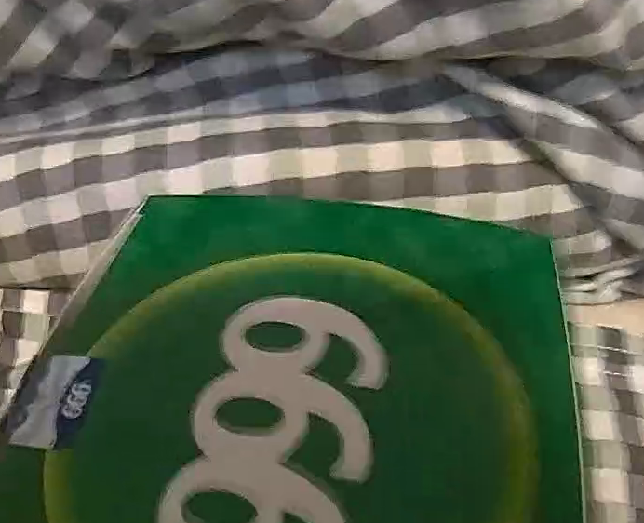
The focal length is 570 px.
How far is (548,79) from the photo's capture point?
0.536ft

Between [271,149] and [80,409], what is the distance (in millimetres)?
113

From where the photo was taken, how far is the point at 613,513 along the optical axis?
128mm

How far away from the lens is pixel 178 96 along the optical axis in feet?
0.560

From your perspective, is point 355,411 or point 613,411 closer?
point 355,411

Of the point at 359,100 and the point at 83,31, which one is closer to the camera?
the point at 83,31

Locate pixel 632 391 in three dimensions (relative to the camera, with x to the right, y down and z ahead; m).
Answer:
(0.098, 0.035, 0.158)

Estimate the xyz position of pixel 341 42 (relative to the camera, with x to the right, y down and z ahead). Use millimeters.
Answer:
(6, -61, 149)

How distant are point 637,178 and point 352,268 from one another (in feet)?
0.436

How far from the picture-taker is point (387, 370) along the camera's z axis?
0.075 meters

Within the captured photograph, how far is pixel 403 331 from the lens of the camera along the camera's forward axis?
80 mm

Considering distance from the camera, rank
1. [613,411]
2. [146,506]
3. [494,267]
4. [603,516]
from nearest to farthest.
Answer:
[146,506]
[494,267]
[603,516]
[613,411]

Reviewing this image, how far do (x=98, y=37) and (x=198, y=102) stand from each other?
0.038 m

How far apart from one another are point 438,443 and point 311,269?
0.112 feet

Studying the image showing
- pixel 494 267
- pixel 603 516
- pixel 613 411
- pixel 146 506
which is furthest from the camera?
pixel 613 411

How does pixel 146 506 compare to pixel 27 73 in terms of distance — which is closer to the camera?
pixel 146 506

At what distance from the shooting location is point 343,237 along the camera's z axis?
95 mm

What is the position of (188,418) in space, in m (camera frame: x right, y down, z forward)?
(-0.017, 0.020, 0.069)

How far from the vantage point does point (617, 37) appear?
14.2 centimetres

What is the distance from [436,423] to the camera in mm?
69

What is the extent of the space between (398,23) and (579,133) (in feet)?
0.221

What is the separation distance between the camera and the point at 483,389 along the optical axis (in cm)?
7.3

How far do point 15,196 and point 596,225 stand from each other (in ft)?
0.619
